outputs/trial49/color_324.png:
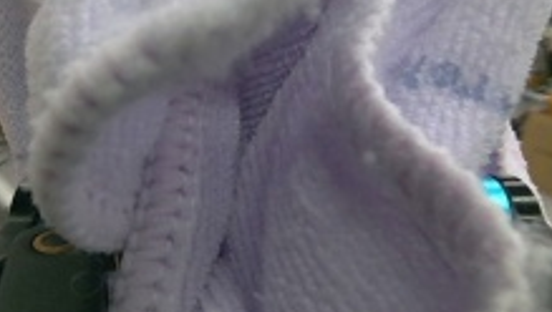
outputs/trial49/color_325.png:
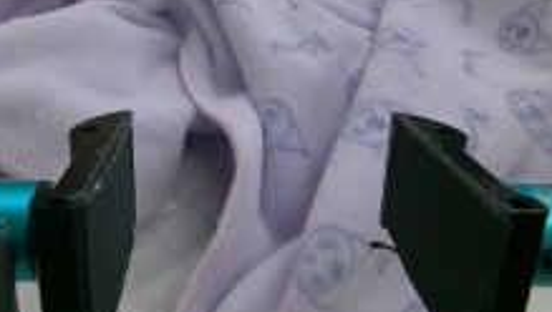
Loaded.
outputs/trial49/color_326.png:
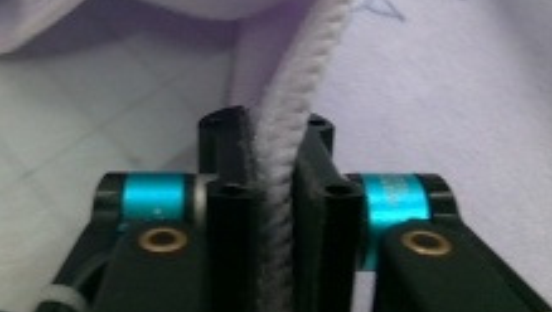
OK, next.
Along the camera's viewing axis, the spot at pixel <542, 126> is 139 mm out.
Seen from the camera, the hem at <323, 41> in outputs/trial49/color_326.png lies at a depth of 95 mm.
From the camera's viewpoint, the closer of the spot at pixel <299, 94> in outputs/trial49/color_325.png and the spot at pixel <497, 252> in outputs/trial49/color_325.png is the spot at pixel <497, 252> in outputs/trial49/color_325.png.
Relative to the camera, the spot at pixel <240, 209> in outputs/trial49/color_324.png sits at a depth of 73 mm.
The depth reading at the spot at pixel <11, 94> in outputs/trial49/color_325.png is 157 mm.
